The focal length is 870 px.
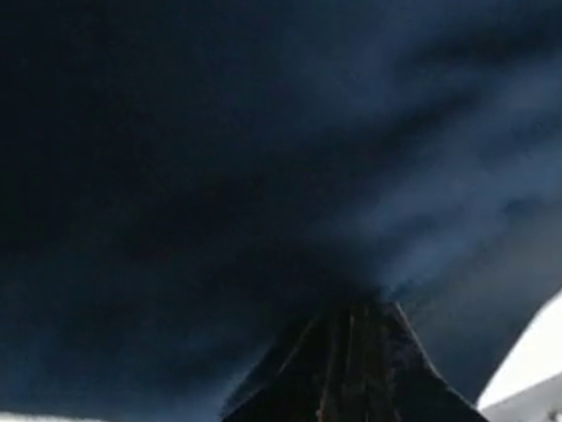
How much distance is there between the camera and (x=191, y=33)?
0.285 feet

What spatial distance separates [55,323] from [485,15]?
0.069m

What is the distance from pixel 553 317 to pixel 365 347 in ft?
0.537

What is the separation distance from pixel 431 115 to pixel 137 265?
0.141 ft

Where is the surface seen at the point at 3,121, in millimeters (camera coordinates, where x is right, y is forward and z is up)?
(-27, 88, 9)

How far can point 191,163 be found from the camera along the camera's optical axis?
0.103 metres

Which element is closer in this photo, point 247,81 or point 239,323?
point 247,81

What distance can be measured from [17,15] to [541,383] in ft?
1.018

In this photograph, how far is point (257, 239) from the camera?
0.393 ft

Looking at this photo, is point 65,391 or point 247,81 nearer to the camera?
point 247,81

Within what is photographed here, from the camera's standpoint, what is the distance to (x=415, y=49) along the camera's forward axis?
10.1 centimetres

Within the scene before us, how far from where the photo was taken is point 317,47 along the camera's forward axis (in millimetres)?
94

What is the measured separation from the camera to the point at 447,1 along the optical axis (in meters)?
0.096

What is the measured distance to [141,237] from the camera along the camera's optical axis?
11.2 cm

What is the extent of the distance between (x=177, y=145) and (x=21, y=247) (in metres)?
0.023

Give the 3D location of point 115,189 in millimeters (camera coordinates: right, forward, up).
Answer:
(-19, 102, 3)

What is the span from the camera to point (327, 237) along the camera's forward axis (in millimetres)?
124

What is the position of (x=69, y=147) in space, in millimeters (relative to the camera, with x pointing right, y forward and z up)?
(-22, 94, 7)

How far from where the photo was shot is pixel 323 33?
0.093m

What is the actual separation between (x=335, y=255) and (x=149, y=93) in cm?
4.7
